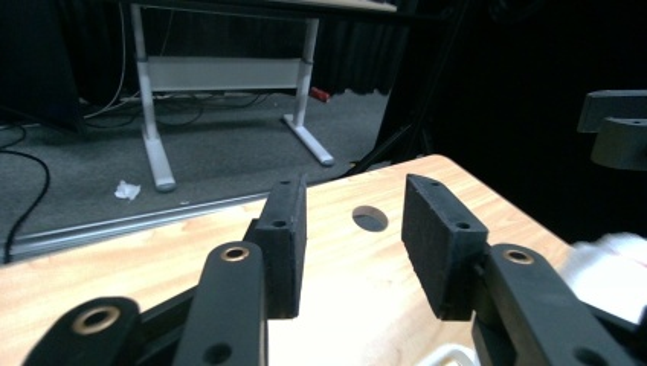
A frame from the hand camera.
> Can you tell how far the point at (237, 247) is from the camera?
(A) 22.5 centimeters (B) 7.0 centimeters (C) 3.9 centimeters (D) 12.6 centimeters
(B) 7.0 centimeters
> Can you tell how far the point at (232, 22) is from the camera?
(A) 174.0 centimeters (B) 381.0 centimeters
(A) 174.0 centimeters
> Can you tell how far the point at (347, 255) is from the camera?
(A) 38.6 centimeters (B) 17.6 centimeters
(A) 38.6 centimeters
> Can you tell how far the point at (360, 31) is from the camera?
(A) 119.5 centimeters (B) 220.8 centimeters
(B) 220.8 centimeters
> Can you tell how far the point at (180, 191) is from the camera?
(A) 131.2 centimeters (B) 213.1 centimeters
(A) 131.2 centimeters
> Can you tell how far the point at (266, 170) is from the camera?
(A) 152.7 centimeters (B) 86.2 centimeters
(A) 152.7 centimeters
